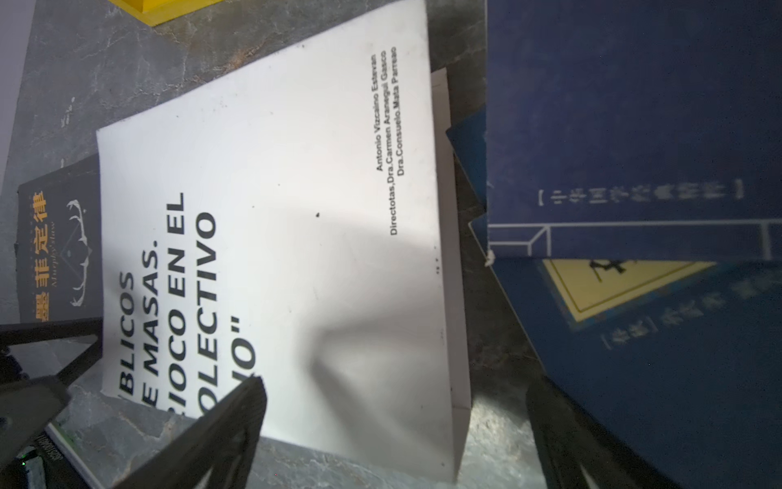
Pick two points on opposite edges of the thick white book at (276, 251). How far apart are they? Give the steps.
True size ≈ 15.5 cm
Edge pixels: (264, 58), (289, 442)
Size in the image = √((289 − 264)² + (442 − 58)²) = 385 px
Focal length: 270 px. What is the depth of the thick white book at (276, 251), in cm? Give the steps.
Distance = focal length × true size ÷ size in the image = 270 × 15.5 ÷ 385 = 10.9 cm
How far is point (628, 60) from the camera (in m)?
0.08
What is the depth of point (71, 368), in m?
0.18
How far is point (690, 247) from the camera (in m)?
0.08
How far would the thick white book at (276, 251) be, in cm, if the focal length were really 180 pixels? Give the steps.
Distance = focal length × true size ÷ size in the image = 180 × 15.5 ÷ 385 = 7.2 cm
